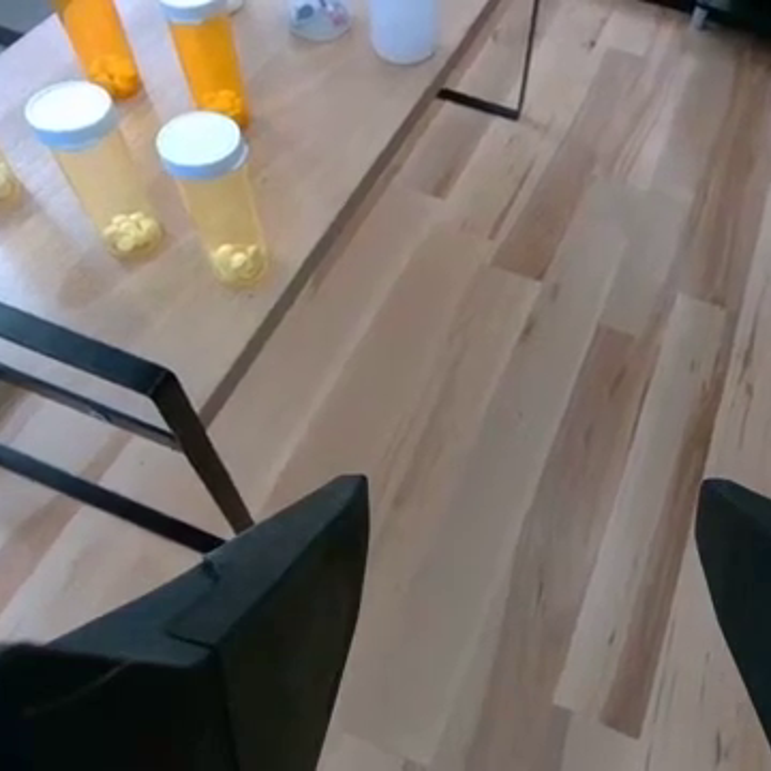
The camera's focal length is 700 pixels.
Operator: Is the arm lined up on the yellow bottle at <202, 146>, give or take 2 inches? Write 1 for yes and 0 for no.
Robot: 0
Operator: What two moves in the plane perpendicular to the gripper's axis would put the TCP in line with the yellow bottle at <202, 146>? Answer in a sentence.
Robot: In the gripper frame, pointing the fingers straight at the yellow bottle at <202, 146> calls for a shift of 3.9 inches to the left and 2.1 inches up.
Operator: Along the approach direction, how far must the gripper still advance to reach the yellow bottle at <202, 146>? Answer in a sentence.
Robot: Projected onto the approach axis, the distance from the fingertips to the yellow bottle at <202, 146> comes to 5.3 inches.
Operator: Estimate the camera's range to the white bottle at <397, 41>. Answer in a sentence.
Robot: The z-distance from the camera to the white bottle at <397, 41> is 13.4 inches.
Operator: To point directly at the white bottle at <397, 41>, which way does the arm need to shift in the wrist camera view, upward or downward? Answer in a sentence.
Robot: The gripper, to aim squarely at the white bottle at <397, 41>, must move in the image up.
